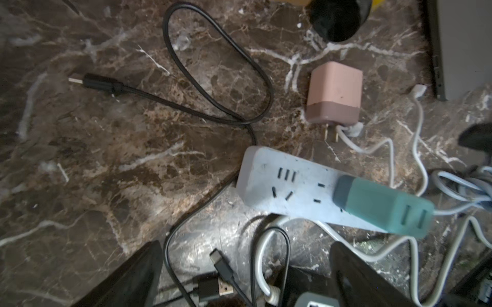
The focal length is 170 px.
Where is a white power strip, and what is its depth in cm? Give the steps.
Location: (286, 184)
Edges: (308, 219), (321, 165)
Apparent span = √((321 - 308)² + (219 - 165)²) = 56 px
Real span ≈ 4.3 cm
Depth = focal length × real span / apparent span = 170 × 4.3 / 56 = 13.1 cm
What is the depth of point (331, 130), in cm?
17.9
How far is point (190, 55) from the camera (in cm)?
13.1
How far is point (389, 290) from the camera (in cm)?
6.1
